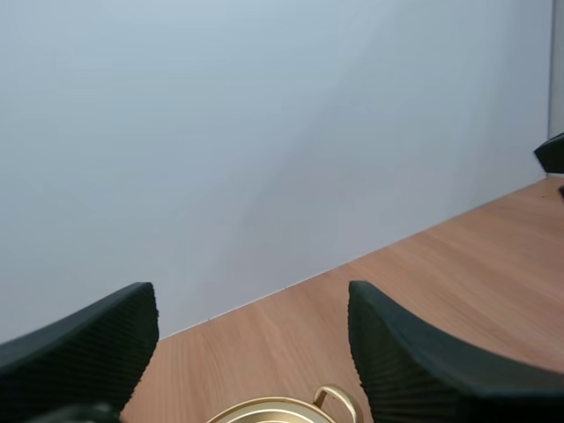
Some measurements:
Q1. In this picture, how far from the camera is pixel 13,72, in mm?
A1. 371 mm or so.

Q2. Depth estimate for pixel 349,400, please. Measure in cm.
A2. Pixel 349,400 sits about 30 cm away.

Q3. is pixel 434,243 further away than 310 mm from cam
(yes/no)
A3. yes

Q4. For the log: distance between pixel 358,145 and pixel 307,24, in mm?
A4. Looks like 197 mm.

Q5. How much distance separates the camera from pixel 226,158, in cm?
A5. I'd say 49 cm.

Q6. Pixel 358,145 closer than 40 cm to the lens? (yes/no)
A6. no

